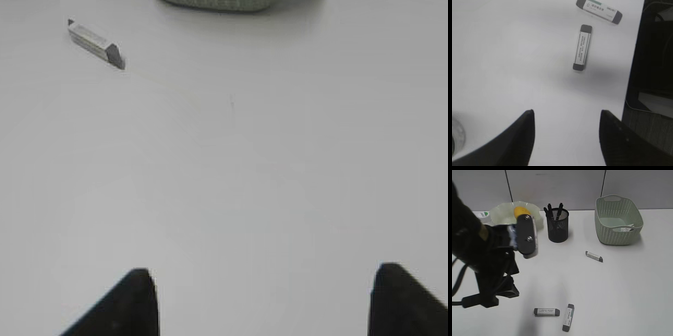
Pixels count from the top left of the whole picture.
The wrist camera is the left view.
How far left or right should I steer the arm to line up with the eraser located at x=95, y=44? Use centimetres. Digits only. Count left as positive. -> 13.4
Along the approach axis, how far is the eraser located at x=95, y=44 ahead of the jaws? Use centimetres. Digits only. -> 35.6
